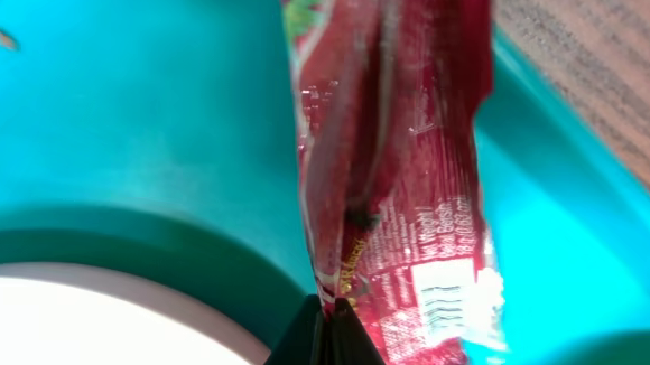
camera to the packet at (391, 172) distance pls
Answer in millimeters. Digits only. 96
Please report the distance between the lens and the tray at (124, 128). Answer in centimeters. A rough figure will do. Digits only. 10
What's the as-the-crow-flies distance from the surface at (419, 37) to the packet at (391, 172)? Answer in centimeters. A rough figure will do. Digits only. 3
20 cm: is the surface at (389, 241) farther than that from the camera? No.
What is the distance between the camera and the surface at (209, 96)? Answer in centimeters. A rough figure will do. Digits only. 10
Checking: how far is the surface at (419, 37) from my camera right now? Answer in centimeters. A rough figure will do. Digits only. 9
